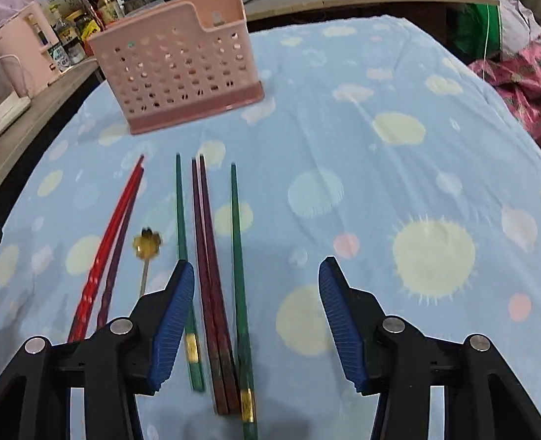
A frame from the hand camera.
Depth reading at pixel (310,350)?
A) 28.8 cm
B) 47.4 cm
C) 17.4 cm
C)
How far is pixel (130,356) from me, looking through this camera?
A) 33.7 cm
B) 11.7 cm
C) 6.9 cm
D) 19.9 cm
C)
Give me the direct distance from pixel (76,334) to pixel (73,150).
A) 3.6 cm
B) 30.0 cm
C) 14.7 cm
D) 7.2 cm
B)
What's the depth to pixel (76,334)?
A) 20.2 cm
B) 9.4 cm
A)
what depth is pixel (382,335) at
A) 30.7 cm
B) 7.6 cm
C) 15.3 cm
B)
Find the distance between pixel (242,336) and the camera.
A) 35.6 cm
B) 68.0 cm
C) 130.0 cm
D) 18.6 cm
D)
